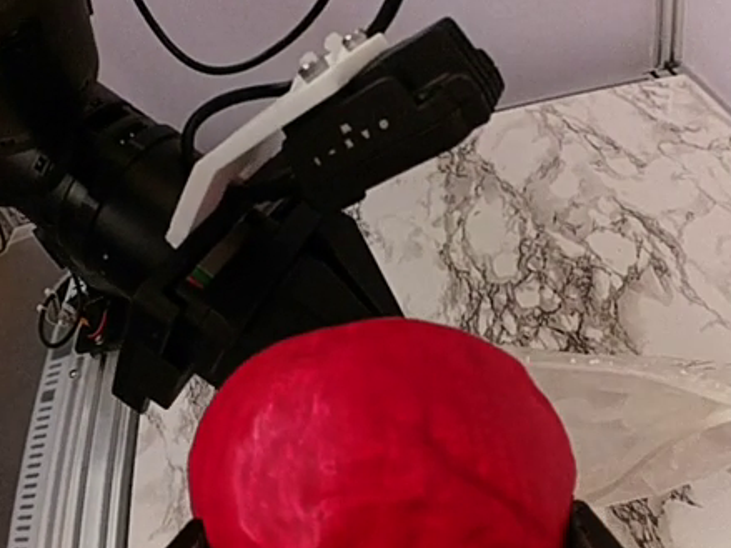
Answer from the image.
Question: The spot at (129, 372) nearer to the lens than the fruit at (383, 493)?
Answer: No

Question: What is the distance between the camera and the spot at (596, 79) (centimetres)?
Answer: The spot at (596, 79) sits about 76.2 cm away.

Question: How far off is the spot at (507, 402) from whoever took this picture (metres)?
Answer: 0.087 m, roughly.

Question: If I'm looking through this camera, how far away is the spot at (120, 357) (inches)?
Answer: Estimated at 6.3 in.

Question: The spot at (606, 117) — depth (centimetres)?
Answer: About 63.0 cm.

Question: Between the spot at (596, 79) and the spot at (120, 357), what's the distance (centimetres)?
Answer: About 79.3 cm.

